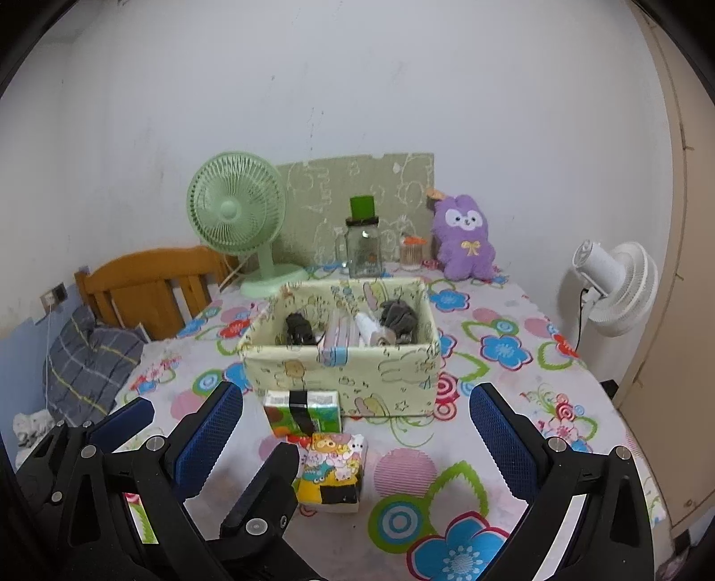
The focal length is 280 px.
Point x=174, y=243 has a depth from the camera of 0.733 m.
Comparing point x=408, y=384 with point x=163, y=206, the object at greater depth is point x=163, y=206.
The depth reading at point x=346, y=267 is 0.707 m.
